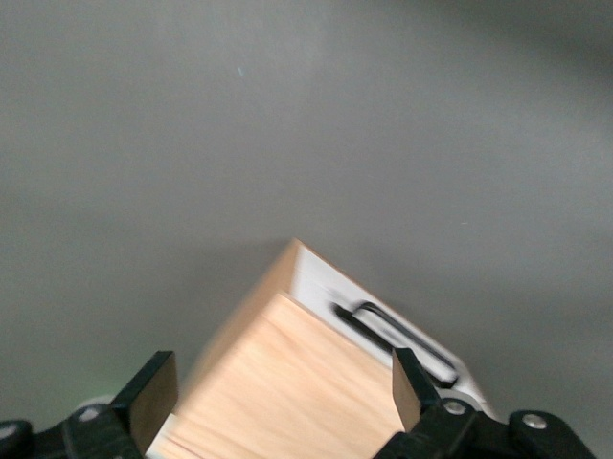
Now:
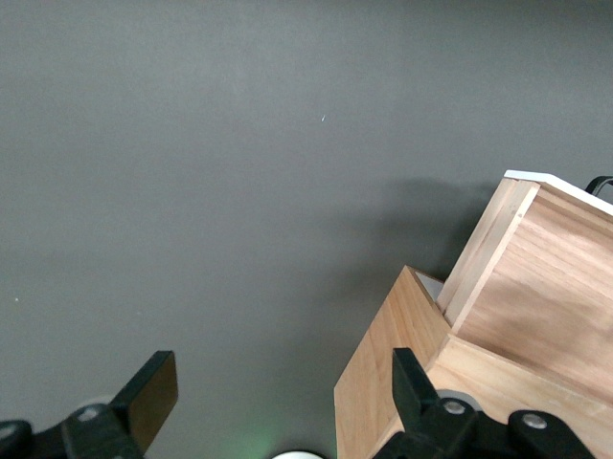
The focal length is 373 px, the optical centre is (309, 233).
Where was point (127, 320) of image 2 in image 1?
[9, 234]
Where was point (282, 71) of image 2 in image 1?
[208, 12]
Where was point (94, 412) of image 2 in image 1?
on the gripper
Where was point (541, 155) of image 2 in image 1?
[444, 156]
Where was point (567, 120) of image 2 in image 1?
[473, 127]
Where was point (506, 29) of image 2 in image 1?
[430, 24]
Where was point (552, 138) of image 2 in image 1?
[456, 141]
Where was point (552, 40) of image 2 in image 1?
[470, 46]
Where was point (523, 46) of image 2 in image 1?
[443, 45]
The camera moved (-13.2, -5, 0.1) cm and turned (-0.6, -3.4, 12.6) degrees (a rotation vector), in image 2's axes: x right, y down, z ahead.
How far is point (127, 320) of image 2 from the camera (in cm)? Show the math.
Same point in image 1: (9, 234)
Lens distortion: small
With the camera's turn undone = (9, 234) rotated by (0.6, 3.4, -12.6) degrees = (50, 290)
Parallax in x = 50 - 127 = -77 px
Pixels from centre = 50 - 309 = -259 px
Depth = (focal length * move right - pixels from centre * move ahead) / parallax = (373 * (-13.2) - (-259) * 0.1) / (-77) = (-4923.6 - (-25.9)) / (-77) = -4897.7 / (-77) = 63.6 cm
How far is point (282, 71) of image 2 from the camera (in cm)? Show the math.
Same point in image 1: (208, 12)
Lens distortion: small
With the camera's turn undone = (208, 12) rotated by (0.6, 3.4, -12.6) degrees = (185, 35)
Parallax in x = 185 - 282 = -97 px
Pixels from centre = 185 - 309 = -124 px
Depth = (focal length * move right - pixels from centre * move ahead) / parallax = (373 * (-13.2) - (-124) * 0.1) / (-97) = (-4923.6 - (-12.4)) / (-97) = -4911.2 / (-97) = 50.6 cm
